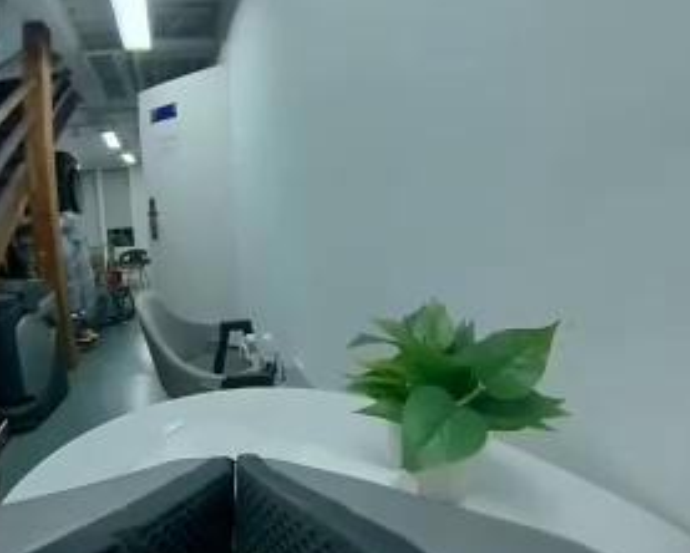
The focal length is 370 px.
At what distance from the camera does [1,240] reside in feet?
4.812

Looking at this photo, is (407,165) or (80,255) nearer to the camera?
(407,165)

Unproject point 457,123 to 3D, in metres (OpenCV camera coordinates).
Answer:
(0.175, -0.226, 0.561)

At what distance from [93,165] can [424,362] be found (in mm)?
4391

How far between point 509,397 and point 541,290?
205 mm

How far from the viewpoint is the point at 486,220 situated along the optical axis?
53.5cm

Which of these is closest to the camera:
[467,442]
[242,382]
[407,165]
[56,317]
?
[467,442]

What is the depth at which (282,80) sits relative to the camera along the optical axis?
1304 mm

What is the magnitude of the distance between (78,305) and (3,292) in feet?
4.037

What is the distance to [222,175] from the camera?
2.422m

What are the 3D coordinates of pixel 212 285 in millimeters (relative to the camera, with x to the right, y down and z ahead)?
(-932, 65, 2575)

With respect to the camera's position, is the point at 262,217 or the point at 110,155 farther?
the point at 110,155

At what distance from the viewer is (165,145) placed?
2505mm

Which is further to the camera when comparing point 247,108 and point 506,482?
point 247,108

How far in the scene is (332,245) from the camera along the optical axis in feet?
3.432

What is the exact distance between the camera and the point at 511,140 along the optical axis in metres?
0.476

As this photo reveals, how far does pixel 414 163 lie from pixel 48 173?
7.864ft

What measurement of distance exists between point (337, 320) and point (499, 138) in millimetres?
666

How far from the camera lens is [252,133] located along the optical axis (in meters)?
1.831

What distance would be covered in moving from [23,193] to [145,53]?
1611 mm

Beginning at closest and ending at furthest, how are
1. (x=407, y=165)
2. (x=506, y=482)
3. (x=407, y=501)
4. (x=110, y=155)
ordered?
(x=407, y=501) < (x=506, y=482) < (x=407, y=165) < (x=110, y=155)

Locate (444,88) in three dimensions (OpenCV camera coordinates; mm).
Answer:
(166, -289, 571)

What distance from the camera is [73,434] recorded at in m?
1.502
